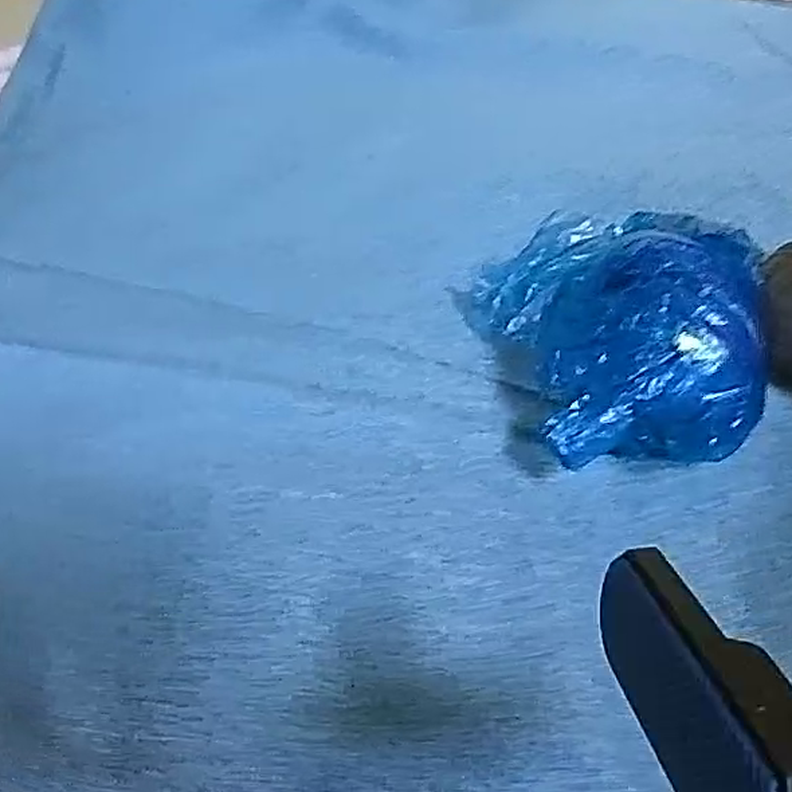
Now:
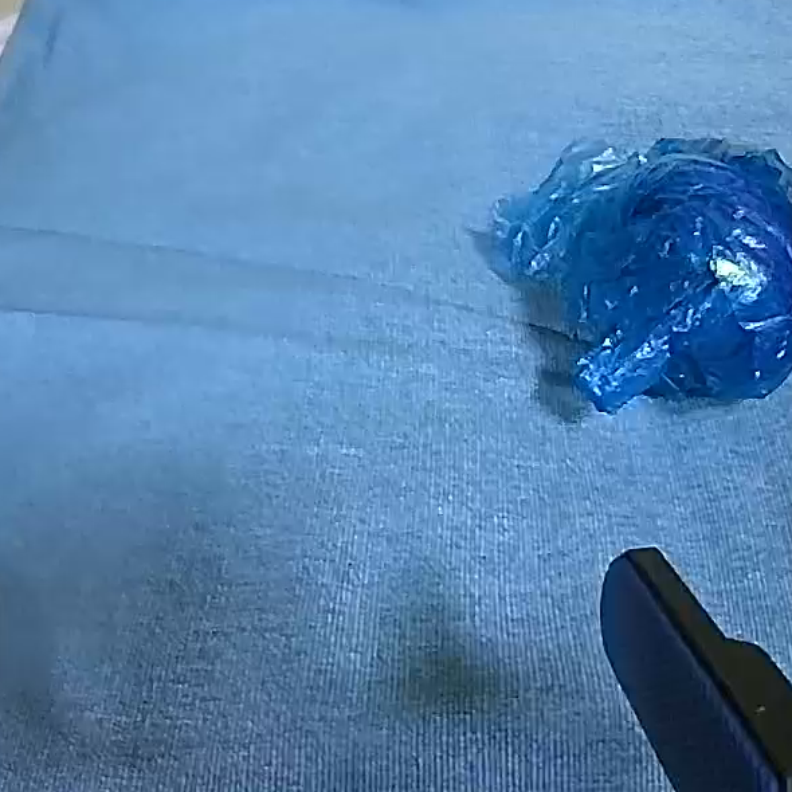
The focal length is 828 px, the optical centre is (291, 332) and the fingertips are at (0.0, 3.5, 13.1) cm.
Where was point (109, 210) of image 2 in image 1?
[103, 248]
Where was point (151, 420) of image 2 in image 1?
[141, 456]
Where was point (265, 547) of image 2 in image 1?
[248, 580]
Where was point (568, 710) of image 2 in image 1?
[524, 740]
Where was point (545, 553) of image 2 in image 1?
[508, 597]
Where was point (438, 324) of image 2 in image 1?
[416, 377]
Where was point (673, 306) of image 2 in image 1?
[638, 376]
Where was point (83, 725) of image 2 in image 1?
[74, 738]
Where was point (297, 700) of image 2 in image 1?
[274, 722]
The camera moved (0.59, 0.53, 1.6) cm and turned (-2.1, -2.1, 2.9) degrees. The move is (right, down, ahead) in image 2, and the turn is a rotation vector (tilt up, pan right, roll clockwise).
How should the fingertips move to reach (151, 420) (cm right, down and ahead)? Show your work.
Match in image 1: (141, 456)
Lens distortion: small
With the camera's turn undone = (141, 456) rotated by (2.1, 2.1, -2.9) degrees = (178, 431)
Shift in x = 178 - 151 = 27 px
Pixels from centre = 178 - 291 = -113 px
Depth = (focal length · move right - pixels from centre · move ahead) / shift = (828 · 0.59 - (-113) · 1.6) / 27 = (488.52 - (-180.8)) / 27 = 669.32 / 27 = 24.8 cm
Right of the camera = (x - centre x) · depth / focal length = (151 - 291) · 24.8 / 828 = -4.2 cm
Down from the camera = (y - centre y) · depth / focal length = (420 - 332) · 24.8 / 828 = 2.6 cm
From the fingertips = (right, down, depth) - fingertips = (-4.2, 2.6, 24.8) - (0.0, 3.5, 13.1) = (-4.2, -0.9, 11.7) cm
Would the fingertips close on that exact spot? no
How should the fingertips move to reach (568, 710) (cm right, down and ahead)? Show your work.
Match in image 1: (524, 740)
Lens distortion: too large to triangulate
Estimated depth ≈ 16.1 cm
Right of the camera ≈ 6.1 cm
Down from the camera ≈ 8.3 cm
From the fingertips = (right, down, depth) - fingertips = (6.1, 8.3, 16.1) - (0.0, 3.5, 13.1) = (6.1, 4.8, 3.0) cm
Would the fingertips close on that exact spot? no
